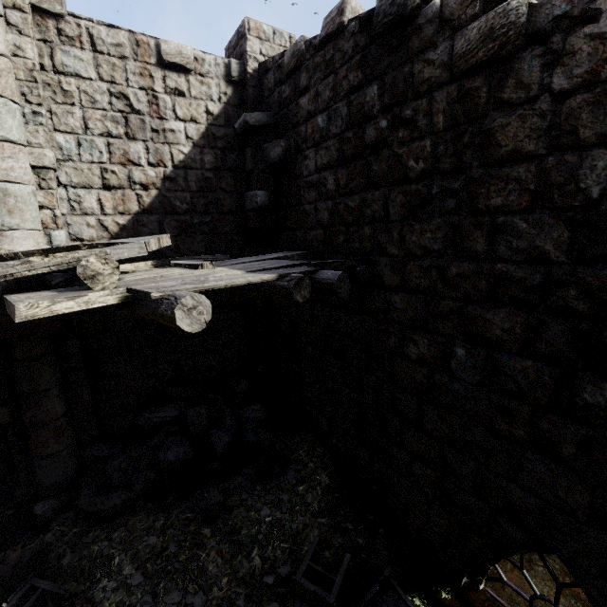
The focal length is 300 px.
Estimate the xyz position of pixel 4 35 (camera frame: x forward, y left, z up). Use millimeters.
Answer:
(4668, 4602, 4121)

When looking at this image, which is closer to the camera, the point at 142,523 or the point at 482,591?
the point at 482,591

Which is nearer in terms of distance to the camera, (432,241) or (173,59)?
(432,241)

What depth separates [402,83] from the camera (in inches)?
150

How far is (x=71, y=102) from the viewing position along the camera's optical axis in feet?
17.9

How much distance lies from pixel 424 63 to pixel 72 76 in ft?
19.6

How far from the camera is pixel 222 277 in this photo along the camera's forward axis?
122 inches

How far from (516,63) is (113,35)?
6.76 m

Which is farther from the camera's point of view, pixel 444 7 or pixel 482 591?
pixel 482 591

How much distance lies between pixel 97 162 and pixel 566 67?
6.98 m

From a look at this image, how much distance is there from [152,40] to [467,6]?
19.2 feet

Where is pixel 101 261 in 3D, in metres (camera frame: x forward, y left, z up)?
(2.42, 1.61, 0.34)

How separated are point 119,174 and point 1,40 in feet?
7.24

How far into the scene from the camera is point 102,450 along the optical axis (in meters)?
6.09

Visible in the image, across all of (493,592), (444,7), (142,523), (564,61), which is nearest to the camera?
(564,61)

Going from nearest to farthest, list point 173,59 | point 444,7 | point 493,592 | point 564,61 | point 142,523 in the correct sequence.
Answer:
1. point 564,61
2. point 444,7
3. point 493,592
4. point 142,523
5. point 173,59

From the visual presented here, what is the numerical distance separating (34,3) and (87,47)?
78 centimetres

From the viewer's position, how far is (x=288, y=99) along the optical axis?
5.95 m

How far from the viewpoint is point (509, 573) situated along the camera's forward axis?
4.28 metres

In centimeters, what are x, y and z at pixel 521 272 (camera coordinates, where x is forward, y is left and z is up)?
(299, -214, 30)

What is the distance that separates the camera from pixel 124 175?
605 centimetres

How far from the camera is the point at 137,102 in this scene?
236 inches

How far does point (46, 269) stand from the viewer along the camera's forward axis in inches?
92.0
